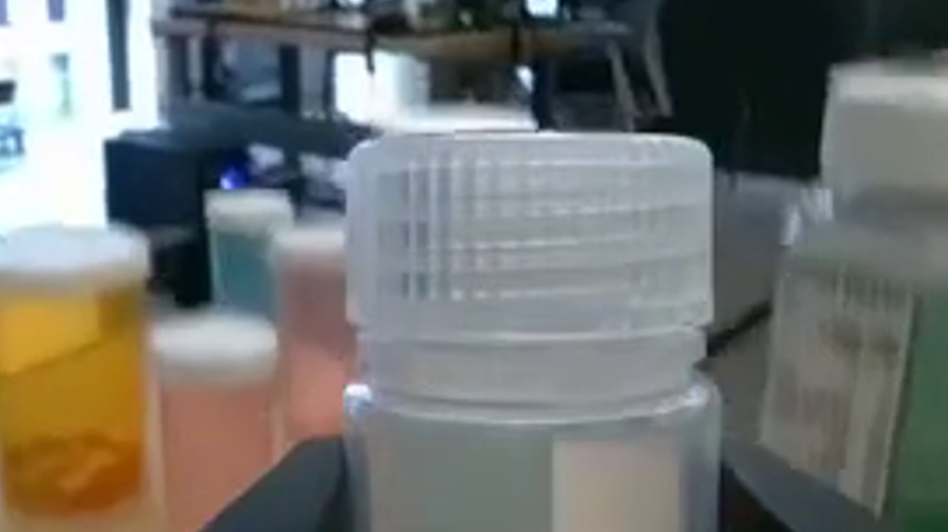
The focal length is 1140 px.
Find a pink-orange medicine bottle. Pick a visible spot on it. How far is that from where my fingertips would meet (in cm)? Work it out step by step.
Where the fingertips would meet: pixel (557, 497), depth: about 10.9 cm
Pink-orange medicine bottle: pixel (211, 348), depth: about 23.2 cm
Forward = object depth - fingertip depth = 23.2 - 10.9 = 12.3 cm
Right of the fingertips: about -5.9 cm
Down from the fingertips: about -0.9 cm
Total distance = sqrt(forward^2 + right^2 + down^2) = sqrt(12.3^2 + (-5.9)^2 + (-0.9)^2) = 13.7 cm
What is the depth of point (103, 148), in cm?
362.5
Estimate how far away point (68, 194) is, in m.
4.375
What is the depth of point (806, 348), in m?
0.225
